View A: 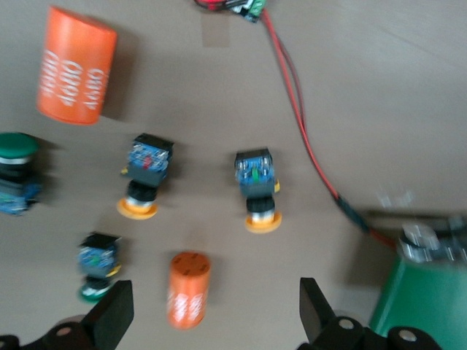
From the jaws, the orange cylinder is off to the left as seen in the photo.
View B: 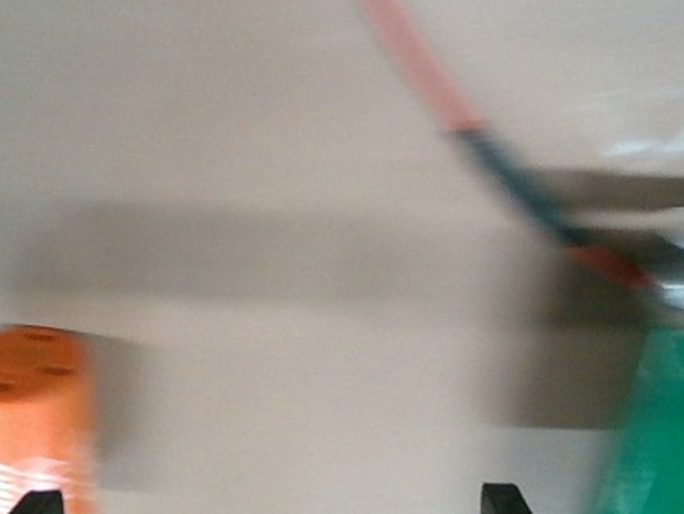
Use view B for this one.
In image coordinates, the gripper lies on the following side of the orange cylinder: right.
